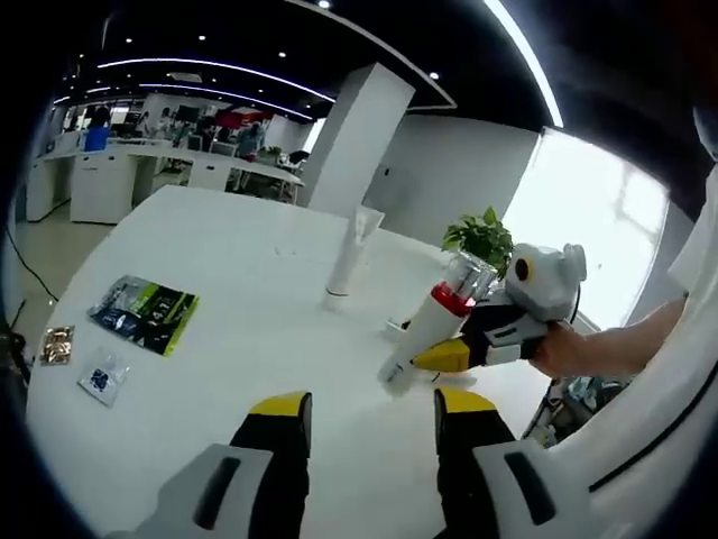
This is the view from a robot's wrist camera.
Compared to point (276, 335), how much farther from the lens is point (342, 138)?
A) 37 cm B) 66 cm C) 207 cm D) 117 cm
C
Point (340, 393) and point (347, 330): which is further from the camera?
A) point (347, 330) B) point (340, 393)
A
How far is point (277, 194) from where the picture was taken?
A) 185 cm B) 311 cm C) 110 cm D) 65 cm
B
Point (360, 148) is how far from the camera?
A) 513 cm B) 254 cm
B
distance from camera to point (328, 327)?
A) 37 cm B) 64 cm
A
